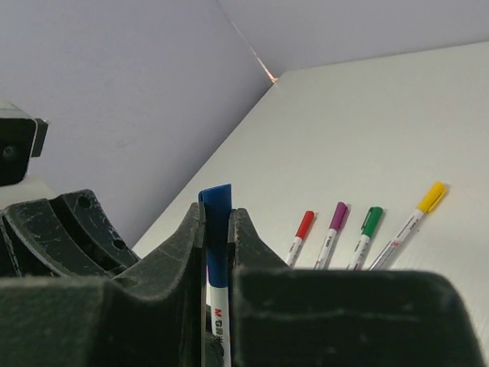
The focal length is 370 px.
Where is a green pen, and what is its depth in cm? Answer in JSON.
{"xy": [374, 215], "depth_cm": 42.8}
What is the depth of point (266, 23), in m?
0.793
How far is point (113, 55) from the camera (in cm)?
72.0
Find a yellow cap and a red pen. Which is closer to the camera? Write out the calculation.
Yellow cap: at (436, 192), depth ~ 39.9 cm
Red pen: at (309, 215), depth ~ 49.3 cm
Compare the depths: 39.9 < 49.3
Closer to the camera: yellow cap
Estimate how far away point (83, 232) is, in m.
0.194
